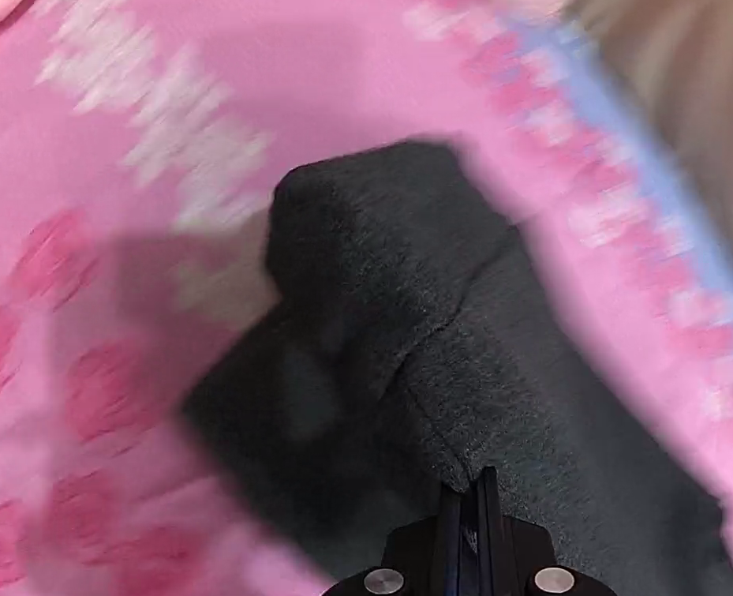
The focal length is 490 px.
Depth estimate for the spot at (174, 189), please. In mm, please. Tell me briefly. The range from the camera to the spot at (174, 189) is 190 mm.
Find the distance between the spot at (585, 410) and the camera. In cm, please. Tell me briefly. Seen from the camera, the spot at (585, 410) lies at a depth of 24.5 cm.
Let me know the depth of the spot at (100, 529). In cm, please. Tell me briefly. The spot at (100, 529) lies at roughly 13.3 cm from the camera.
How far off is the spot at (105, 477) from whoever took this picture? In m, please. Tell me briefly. The distance between the lens and the spot at (105, 477) is 0.141 m.
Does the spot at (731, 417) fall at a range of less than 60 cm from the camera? Yes.
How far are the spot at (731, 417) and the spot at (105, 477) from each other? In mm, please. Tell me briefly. The Euclidean distance from the spot at (731, 417) to the spot at (105, 477) measures 466 mm.
